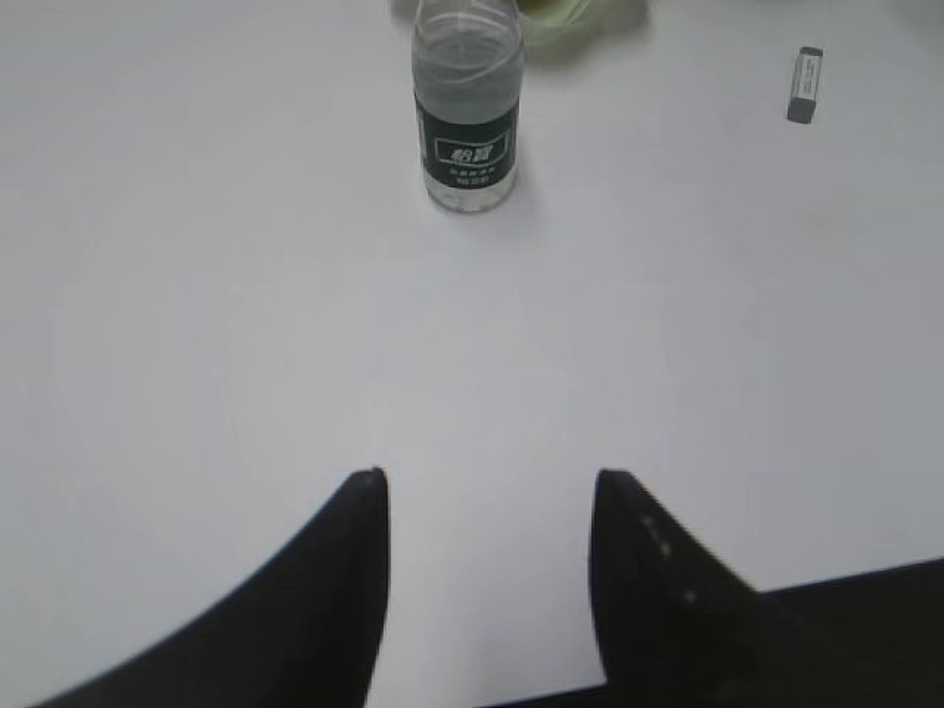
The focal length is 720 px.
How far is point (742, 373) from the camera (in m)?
0.39
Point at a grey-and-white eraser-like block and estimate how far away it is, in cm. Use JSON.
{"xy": [804, 92], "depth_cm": 49.0}
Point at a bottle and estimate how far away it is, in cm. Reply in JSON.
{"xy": [466, 40], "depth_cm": 35.6}
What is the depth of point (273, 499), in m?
0.36
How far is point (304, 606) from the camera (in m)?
0.08
